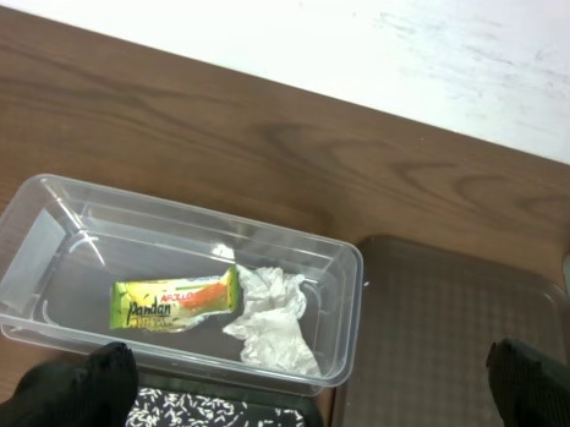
> gripper has to go left to reach the yellow-green wrapper?
yes
> how far sideways is the white napkin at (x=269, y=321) from the tool tip
Tell me briefly.
Looks like 4.0cm left.
> How far does the hand have to reach forward to get level with the yellow-green wrapper? Tell me briefly.
That'd be 26.5cm.
> What is the projected distance from the fingertips to the white napkin along the approach direction? Tell me briefly.
Roughly 24.4cm.
